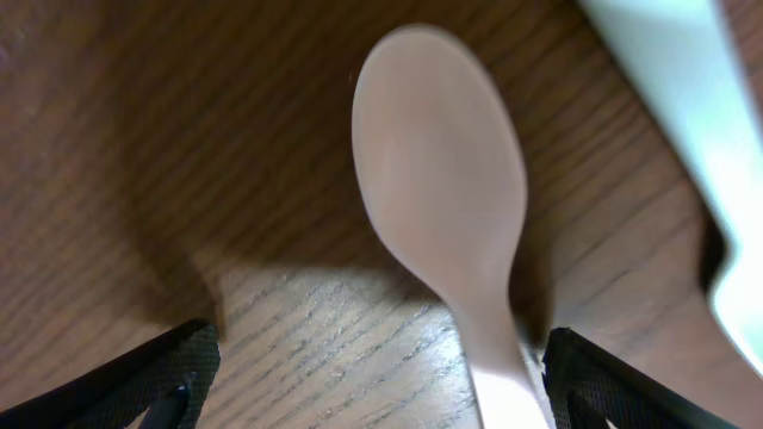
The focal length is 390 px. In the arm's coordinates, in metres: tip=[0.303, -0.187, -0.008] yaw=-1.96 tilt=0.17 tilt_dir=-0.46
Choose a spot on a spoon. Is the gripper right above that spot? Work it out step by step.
Spoon: at (440, 179)
Where the gripper would land: (377, 343)
Gap right in the image ≈ 0.014 m
Gap up in the image ≈ 0.043 m
Image right, in the arm's axes = (cos(yaw), sin(yaw)) = (cos(-1.96), sin(-1.96)) = (-0.379, -0.925)
Image up, in the arm's axes = (-sin(yaw), cos(yaw)) = (0.925, -0.379)
Move = gap right · image right + gap up · image up = 0.014 · (-0.379, -0.925) + 0.043 · (0.925, -0.379) = (0.034, -0.029) m
Target = tip + move = (0.303, -0.187) + (0.034, -0.029) = (0.337, -0.216) m
Distance to move = √(0.034² + (-0.029)²) = 0.045 m
Lined up (within 0.02 m)? 0.045 ≥ 0.02, so no
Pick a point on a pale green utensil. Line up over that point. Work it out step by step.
Pale green utensil: at (680, 107)
Where the gripper would land: (377, 343)
Gap right in the image ≈ 0.063 m
Gap up in the image ≈ 0.058 m
Image right, in the arm's axes = (cos(yaw), sin(yaw)) = (cos(-1.96), sin(-1.96)) = (-0.379, -0.925)
Image up, in the arm's axes = (-sin(yaw), cos(yaw)) = (0.925, -0.379)
Move = gap right · image right + gap up · image up = 0.063 · (-0.379, -0.925) + 0.058 · (0.925, -0.379) = (0.030, -0.080) m
Target = tip + move = (0.303, -0.187) + (0.030, -0.080) = (0.333, -0.267) m
Distance to move = √(0.030² + (-0.080)²) = 0.085 m
Lined up before moving (within 0.02 m)? 0.085 ≥ 0.02, so no
